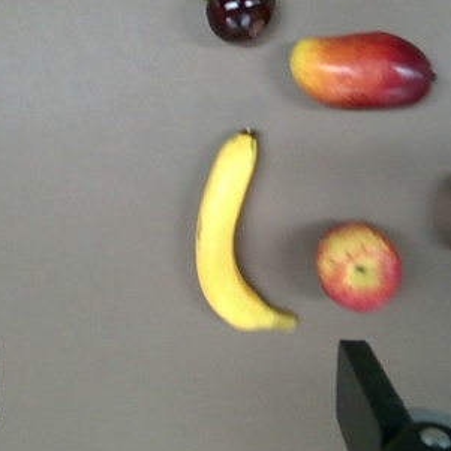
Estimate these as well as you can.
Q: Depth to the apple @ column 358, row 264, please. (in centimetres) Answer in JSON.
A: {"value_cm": 48.9}
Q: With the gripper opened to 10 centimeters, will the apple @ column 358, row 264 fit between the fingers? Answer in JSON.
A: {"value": true}
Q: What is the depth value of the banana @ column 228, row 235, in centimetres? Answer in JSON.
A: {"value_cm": 53.3}
